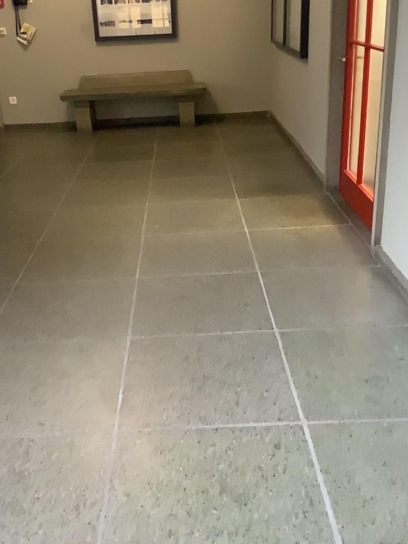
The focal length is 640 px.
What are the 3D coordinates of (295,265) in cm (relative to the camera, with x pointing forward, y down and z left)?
(370, -4, -52)

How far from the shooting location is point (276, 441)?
7.52 feet

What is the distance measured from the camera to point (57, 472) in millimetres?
2192

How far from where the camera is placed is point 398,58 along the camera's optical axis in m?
3.07

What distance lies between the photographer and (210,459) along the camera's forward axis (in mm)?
2216

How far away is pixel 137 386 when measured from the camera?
104 inches

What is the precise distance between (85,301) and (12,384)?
0.76m

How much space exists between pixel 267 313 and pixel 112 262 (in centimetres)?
111

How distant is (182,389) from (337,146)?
2.40m

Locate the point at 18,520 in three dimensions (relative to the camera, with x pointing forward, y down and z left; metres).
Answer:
(2.00, 0.76, 0.57)

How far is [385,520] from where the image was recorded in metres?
1.95

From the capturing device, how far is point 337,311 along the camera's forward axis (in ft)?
10.4

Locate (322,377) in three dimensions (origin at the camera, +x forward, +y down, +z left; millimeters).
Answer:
(2644, 425, -476)

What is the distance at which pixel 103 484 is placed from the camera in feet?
6.99

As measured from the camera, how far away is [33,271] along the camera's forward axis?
3743 mm

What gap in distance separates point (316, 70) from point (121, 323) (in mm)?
2731
